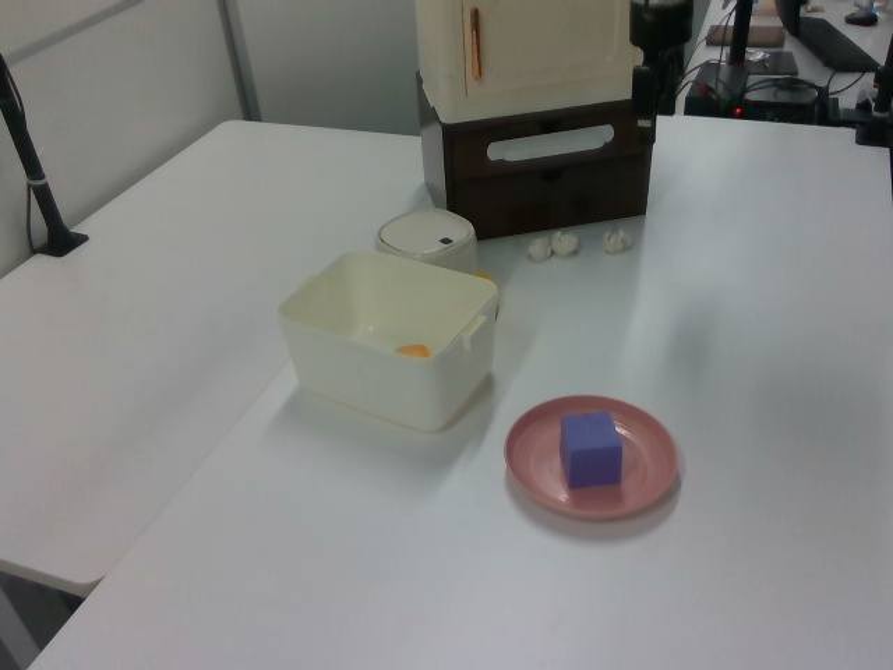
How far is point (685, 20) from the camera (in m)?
1.011
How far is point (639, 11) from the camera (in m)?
1.016
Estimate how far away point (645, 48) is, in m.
1.031
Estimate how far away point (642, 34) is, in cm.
102.4
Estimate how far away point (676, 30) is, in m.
1.011
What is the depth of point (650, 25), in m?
1.012
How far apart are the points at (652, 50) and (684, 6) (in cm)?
6.1
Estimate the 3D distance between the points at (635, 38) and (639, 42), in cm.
0.8
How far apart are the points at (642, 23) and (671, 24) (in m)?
0.034
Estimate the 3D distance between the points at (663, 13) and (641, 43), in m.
0.044
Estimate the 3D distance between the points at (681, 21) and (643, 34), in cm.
4.5
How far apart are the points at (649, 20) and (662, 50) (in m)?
0.039
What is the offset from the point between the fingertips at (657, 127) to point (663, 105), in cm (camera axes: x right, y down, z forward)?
1.3, -3.6, 2.4
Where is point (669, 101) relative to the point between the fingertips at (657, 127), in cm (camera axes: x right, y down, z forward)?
1.9, -4.0, 1.7
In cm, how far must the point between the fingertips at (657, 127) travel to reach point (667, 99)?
4.8
